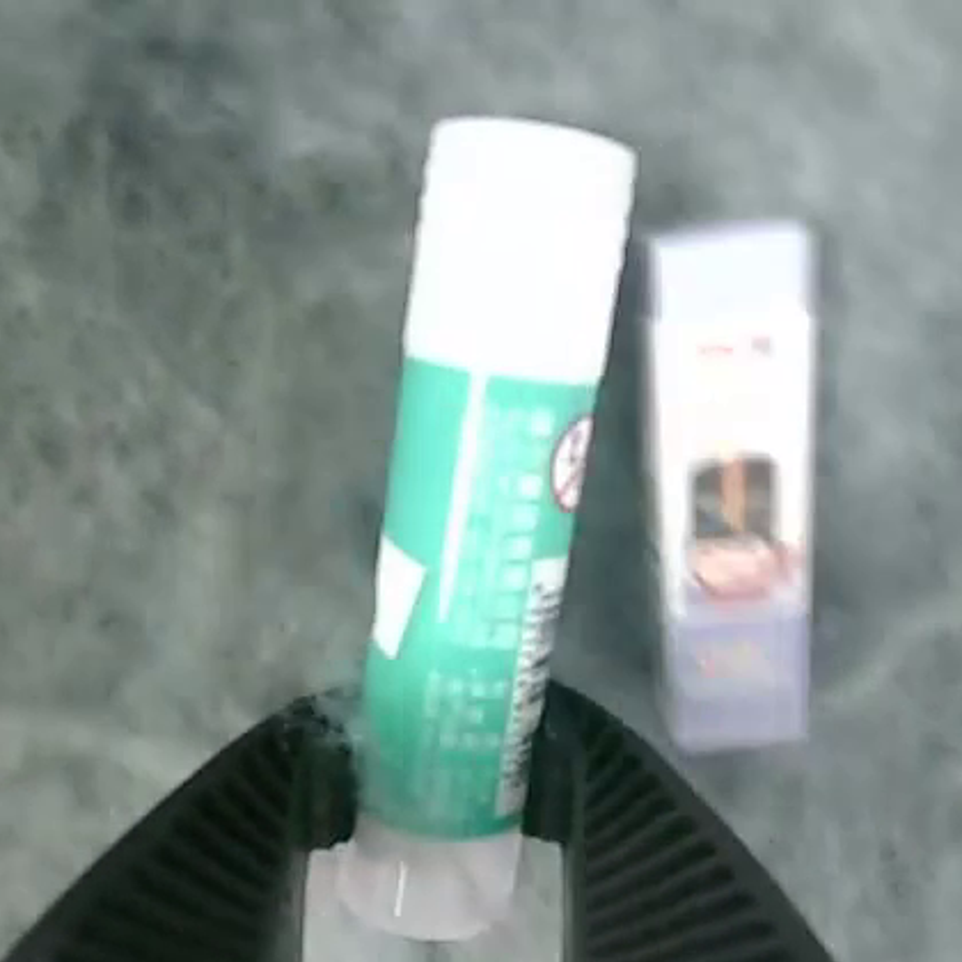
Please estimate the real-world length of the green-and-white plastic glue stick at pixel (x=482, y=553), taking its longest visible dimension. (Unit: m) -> My estimate is 0.088m.
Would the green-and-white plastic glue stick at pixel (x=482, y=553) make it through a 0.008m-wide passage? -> no
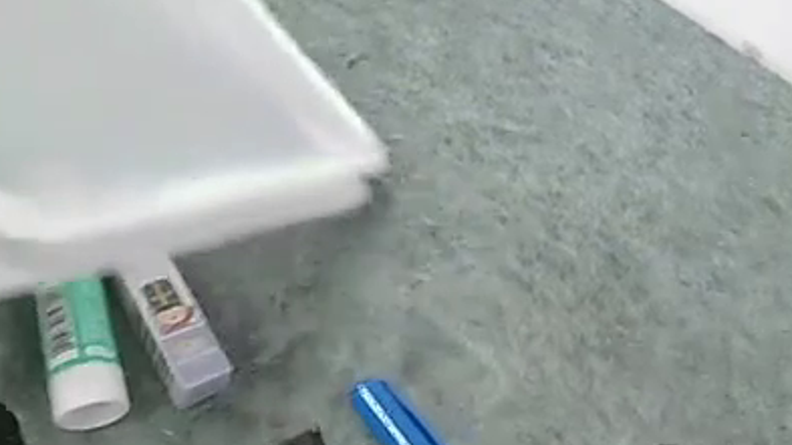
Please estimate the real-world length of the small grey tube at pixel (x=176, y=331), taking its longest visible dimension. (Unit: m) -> My estimate is 0.044m.
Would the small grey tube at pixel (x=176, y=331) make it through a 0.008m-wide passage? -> no
